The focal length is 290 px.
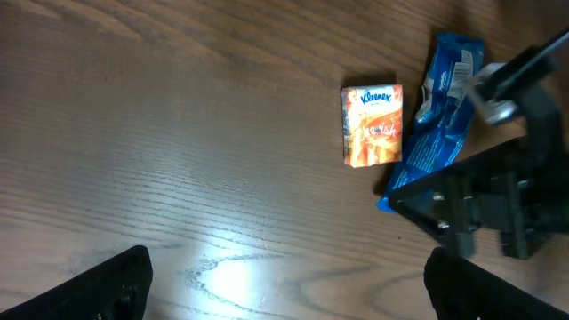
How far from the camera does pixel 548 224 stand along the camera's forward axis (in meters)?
0.187

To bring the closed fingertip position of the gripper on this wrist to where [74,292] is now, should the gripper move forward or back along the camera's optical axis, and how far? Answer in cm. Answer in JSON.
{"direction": "back", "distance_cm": 3.1}

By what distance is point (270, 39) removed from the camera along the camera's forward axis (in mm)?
259

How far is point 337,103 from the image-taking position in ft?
0.935

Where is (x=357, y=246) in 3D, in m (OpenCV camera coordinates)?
(0.081, 0.098, 0.327)

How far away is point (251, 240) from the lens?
299 millimetres

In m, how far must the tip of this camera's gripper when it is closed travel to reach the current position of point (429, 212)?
0.176

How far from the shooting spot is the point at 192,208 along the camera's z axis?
0.916 feet

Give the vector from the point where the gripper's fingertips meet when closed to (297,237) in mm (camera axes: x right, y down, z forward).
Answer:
(13, 49, 214)

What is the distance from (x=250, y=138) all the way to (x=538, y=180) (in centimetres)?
22.2

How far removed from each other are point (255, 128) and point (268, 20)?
0.097 meters

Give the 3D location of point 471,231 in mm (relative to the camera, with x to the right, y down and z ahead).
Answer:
(124, 47, 191)

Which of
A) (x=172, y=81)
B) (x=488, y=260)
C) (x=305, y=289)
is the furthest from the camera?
(x=488, y=260)

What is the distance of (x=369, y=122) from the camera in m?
0.265

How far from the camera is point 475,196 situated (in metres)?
0.192

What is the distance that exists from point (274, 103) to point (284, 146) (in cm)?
4.2

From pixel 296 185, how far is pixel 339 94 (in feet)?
0.327

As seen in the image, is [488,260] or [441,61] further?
[488,260]

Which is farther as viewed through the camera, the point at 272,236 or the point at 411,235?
the point at 411,235

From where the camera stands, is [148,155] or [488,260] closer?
[148,155]

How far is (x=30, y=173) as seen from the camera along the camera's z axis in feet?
0.800

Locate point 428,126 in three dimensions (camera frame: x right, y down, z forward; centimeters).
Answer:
(14.2, -3.4, 28.7)

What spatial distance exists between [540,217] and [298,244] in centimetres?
20.5

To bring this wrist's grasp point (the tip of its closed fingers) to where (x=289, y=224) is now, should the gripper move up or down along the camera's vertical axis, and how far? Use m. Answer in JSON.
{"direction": "down", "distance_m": 0.033}

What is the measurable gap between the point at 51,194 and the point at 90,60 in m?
0.122

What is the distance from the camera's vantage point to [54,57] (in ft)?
0.752

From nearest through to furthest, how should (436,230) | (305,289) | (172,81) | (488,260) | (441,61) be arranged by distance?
(436,230)
(172,81)
(441,61)
(305,289)
(488,260)
